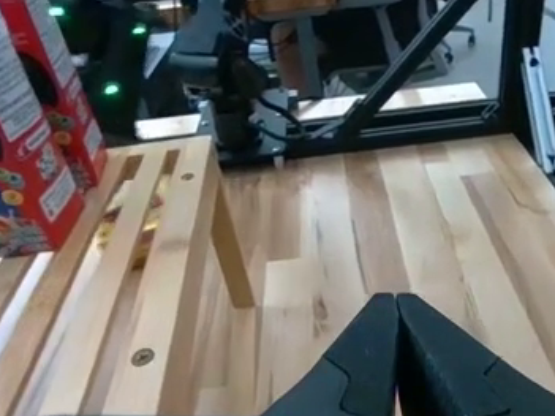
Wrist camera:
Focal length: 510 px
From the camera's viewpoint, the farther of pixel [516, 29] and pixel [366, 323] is pixel [516, 29].
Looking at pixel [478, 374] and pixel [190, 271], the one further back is pixel [190, 271].
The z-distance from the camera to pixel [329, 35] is 183.8 centimetres.
